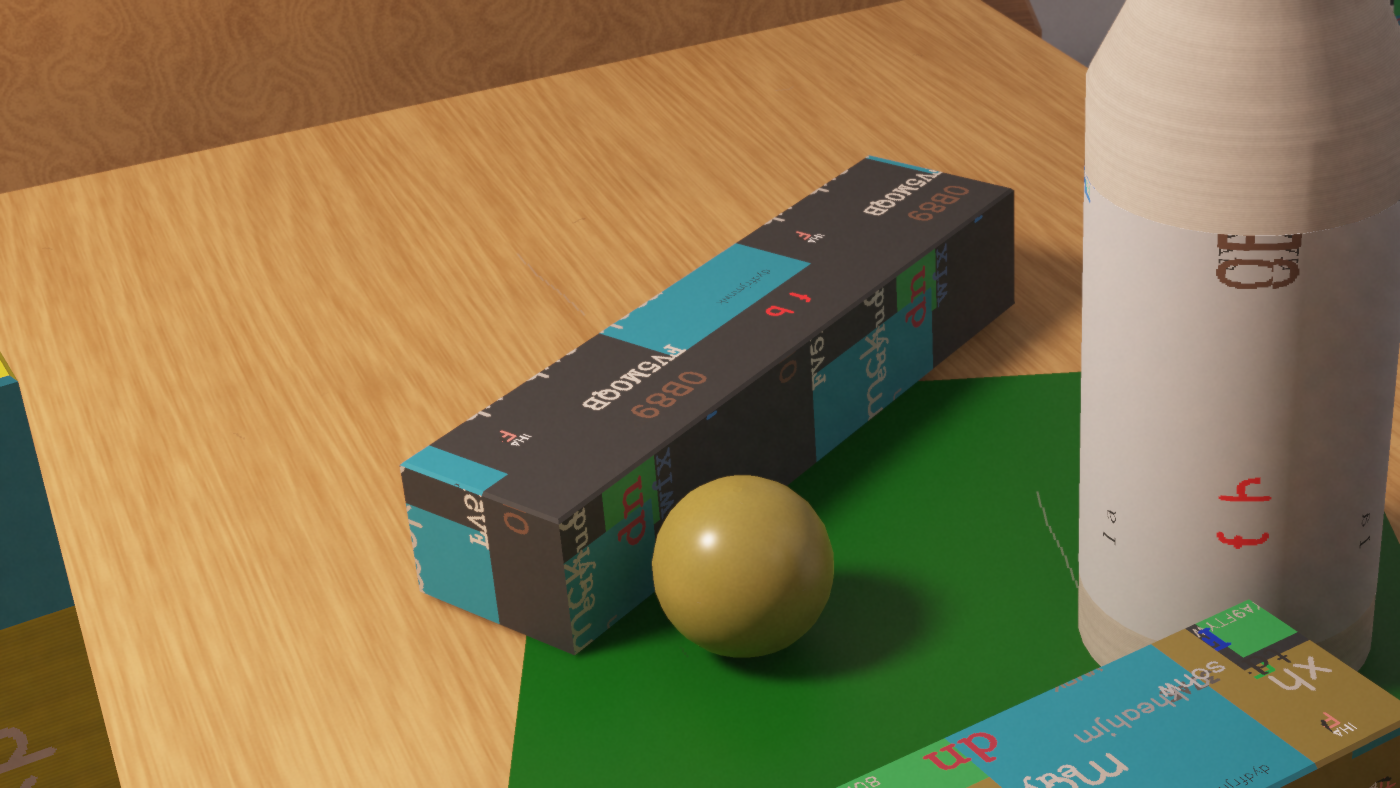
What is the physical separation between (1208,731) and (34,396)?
0.360m

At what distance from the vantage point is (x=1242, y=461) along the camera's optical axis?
44.4 cm

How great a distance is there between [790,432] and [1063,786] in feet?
0.557

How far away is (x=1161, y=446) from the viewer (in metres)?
0.450

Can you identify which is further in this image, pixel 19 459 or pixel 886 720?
pixel 886 720

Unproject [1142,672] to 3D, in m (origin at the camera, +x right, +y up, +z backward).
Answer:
(0.084, -0.053, -0.431)

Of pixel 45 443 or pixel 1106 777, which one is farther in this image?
pixel 45 443

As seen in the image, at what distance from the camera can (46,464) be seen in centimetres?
60.1

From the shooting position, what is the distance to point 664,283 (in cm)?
66.7

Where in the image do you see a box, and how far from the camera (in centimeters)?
(705, 395), 53.2 centimeters

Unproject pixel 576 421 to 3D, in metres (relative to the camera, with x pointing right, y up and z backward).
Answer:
(-0.029, -0.006, -0.526)

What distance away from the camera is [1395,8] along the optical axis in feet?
7.667

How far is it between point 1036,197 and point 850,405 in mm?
152

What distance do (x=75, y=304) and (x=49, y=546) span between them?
0.402 metres

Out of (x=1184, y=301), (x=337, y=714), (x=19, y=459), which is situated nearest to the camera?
(x=19, y=459)

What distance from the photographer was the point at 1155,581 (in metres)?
0.466

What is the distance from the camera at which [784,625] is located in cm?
48.5

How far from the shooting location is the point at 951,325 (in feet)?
1.999
